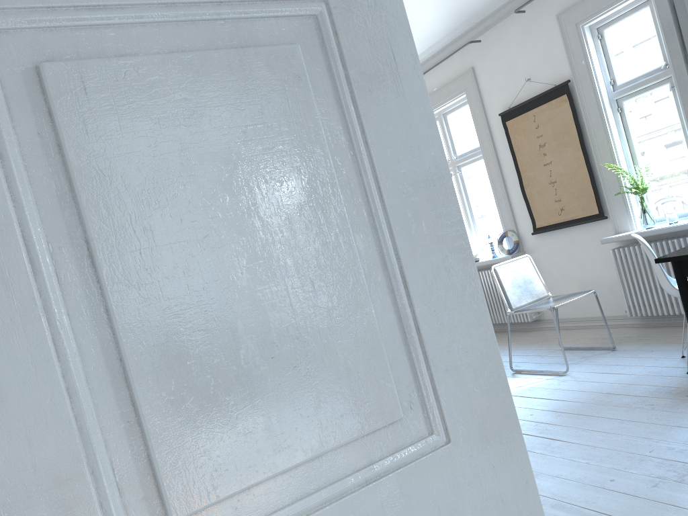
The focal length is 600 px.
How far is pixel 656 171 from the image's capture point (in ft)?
14.5

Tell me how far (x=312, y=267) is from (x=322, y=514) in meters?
0.29

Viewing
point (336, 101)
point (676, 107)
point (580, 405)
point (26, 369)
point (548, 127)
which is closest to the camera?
point (26, 369)

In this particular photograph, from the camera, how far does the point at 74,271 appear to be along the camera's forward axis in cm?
60

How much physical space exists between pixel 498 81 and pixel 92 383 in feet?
17.5

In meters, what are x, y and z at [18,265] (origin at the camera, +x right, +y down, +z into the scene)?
(-0.31, 0.00, 0.57)

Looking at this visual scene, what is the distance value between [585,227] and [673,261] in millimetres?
2287

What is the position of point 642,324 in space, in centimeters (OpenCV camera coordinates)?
(233, 44, 466)

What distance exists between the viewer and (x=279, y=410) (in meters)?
0.68

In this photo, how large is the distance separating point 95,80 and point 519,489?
0.75m

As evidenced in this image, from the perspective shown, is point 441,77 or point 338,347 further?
point 441,77

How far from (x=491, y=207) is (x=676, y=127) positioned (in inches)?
78.0

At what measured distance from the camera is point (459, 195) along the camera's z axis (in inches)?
248

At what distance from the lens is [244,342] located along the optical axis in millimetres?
672

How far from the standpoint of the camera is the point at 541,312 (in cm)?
559

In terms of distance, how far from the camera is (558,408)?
3.37 m

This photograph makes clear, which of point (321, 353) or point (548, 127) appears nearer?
point (321, 353)

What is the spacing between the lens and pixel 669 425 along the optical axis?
2756 millimetres

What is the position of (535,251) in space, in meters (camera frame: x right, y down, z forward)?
(1.76, -0.16, 5.46)

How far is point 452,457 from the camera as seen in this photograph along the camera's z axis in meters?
0.79

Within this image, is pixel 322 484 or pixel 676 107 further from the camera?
pixel 676 107

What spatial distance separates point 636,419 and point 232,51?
290cm

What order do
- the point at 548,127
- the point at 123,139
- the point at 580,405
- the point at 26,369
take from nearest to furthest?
1. the point at 26,369
2. the point at 123,139
3. the point at 580,405
4. the point at 548,127
